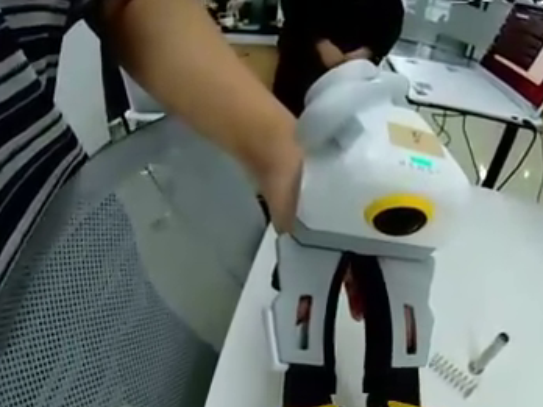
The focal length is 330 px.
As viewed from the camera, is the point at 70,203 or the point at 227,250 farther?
the point at 227,250

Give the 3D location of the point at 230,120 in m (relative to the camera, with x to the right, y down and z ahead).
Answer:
(-0.029, -0.056, 0.217)

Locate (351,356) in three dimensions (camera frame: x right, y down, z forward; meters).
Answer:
(0.068, 0.136, 0.264)

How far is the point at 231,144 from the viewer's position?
0.734ft

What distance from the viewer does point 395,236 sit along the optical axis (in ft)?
0.428

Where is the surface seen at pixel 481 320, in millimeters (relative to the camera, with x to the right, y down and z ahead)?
(223, 122, 285)

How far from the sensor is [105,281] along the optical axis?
0.228 metres

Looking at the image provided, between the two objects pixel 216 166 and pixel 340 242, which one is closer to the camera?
pixel 340 242

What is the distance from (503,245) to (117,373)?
49.4 cm

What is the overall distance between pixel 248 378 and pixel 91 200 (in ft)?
0.634

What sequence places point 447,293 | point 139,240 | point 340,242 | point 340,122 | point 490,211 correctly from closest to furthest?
point 340,122 → point 340,242 → point 139,240 → point 447,293 → point 490,211

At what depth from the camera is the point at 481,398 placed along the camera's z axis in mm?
212

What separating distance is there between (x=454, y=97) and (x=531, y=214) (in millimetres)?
256

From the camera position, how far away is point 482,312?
29.4 cm

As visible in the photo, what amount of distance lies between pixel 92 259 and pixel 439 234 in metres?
0.230

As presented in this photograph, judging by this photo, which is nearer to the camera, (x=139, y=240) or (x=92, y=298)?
(x=92, y=298)

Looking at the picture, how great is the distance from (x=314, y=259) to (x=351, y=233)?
0.025m

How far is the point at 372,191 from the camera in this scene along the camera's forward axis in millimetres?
114

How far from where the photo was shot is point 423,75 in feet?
1.918

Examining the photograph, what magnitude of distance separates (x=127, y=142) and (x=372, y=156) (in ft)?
0.737

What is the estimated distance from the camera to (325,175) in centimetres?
12.7

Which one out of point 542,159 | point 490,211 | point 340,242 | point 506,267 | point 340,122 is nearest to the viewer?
point 340,122

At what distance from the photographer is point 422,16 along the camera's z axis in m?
4.287
